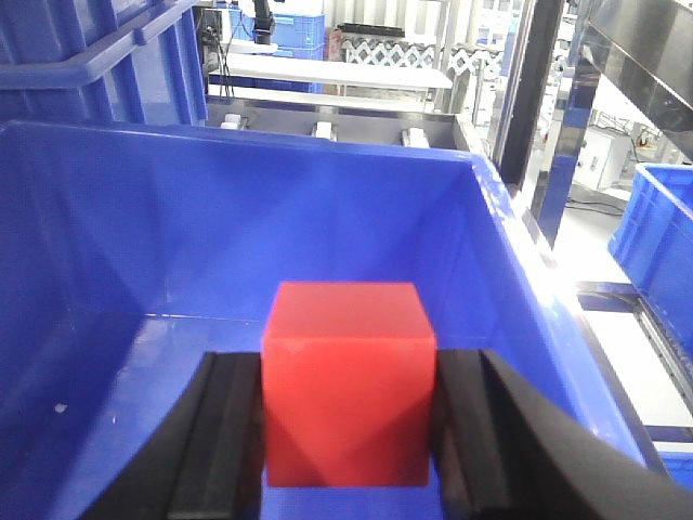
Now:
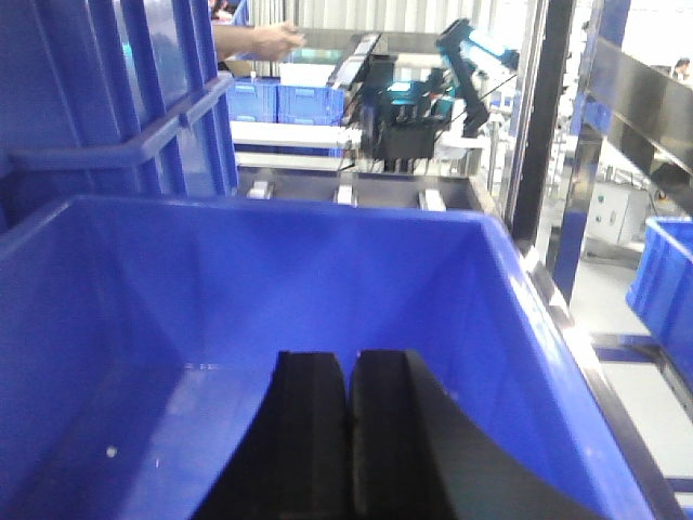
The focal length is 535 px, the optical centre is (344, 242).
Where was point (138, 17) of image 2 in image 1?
out of view
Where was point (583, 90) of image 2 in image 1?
[583, 21]
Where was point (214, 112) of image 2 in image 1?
[177, 30]
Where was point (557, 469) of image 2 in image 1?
hidden
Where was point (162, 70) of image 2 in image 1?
out of view
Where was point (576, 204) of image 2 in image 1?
[566, 148]
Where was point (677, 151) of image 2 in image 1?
[683, 89]
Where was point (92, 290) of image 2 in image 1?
[35, 230]
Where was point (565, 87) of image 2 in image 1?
[564, 17]
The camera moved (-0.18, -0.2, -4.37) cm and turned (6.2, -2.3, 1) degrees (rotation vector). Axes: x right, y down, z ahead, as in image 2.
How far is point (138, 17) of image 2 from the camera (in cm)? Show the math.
In image 1: out of view, so can't triangulate
Estimated depth: about 47.6 cm
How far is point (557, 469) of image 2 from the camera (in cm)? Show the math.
In image 1: hidden, so can't triangulate
Estimated depth: about 24.9 cm
